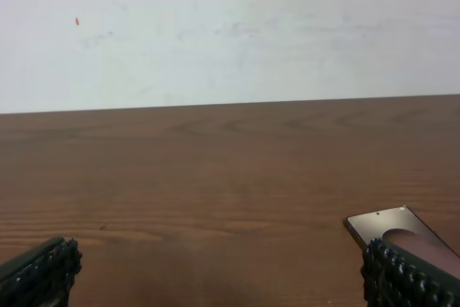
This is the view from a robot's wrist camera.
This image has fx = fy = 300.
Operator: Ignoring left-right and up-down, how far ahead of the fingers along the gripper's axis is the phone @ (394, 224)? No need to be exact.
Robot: 187 millimetres
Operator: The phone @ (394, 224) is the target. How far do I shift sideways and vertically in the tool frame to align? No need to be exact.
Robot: 187 millimetres right; 145 millimetres down
